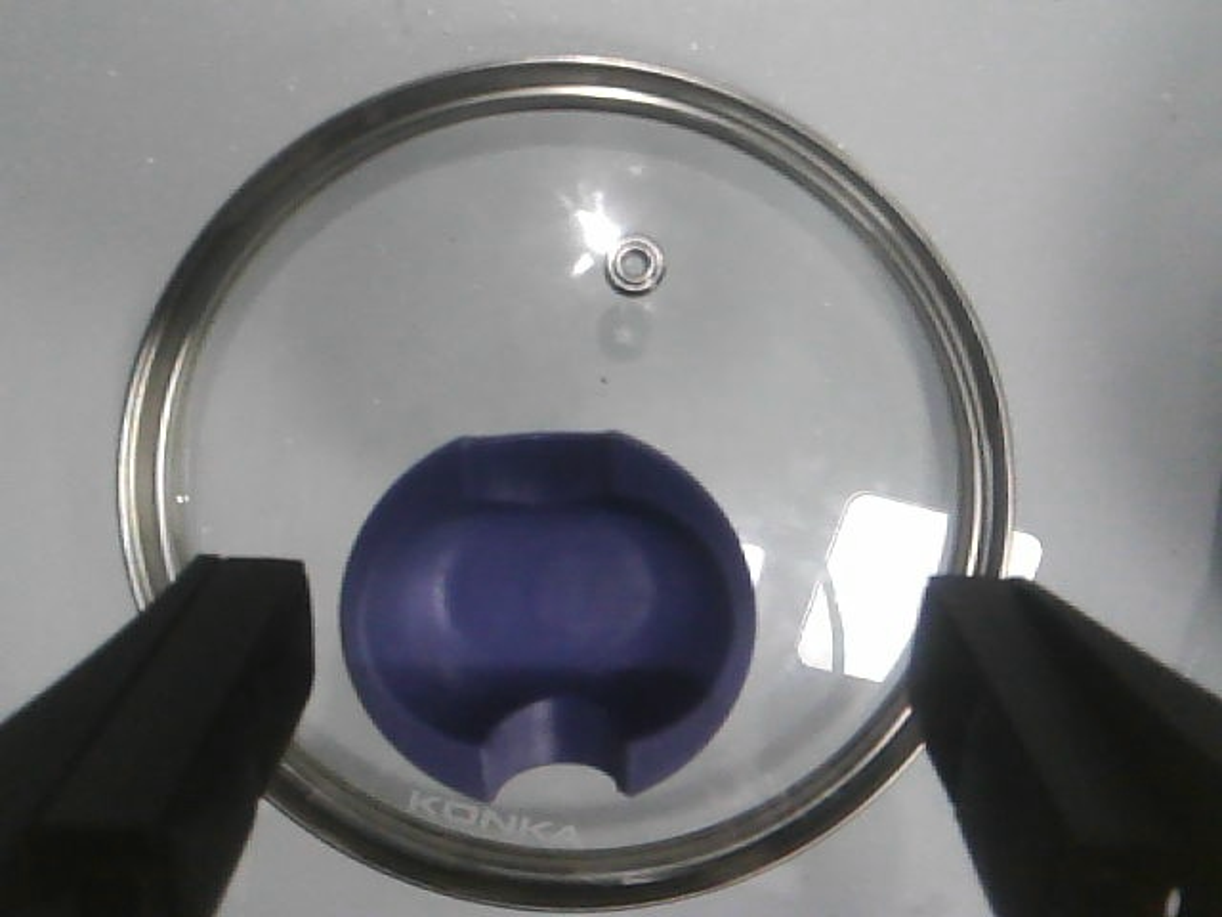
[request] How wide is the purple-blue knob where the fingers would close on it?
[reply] 0.061 metres
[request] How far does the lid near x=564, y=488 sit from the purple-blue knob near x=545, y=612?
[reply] 0.021 metres
